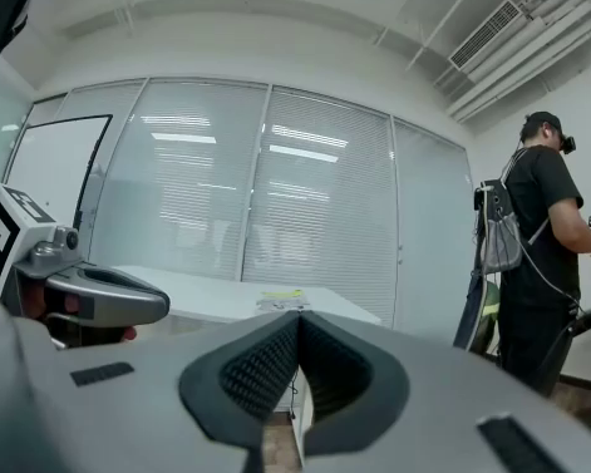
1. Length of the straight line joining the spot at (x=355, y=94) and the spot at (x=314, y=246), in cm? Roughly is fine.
135
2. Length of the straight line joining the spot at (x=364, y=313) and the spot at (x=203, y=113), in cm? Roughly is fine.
158
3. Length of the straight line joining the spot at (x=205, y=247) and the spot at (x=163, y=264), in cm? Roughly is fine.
29
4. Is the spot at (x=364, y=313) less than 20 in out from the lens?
No.
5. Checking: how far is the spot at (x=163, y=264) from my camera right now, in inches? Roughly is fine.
41
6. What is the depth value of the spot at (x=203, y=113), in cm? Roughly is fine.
115
